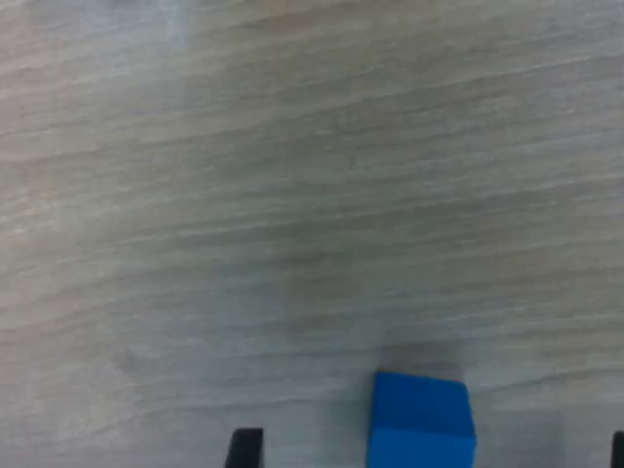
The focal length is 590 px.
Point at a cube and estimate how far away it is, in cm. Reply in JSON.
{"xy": [421, 418], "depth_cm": 15.1}
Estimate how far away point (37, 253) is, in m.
0.176
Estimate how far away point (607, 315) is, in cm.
15.9
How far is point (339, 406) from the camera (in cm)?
17.7
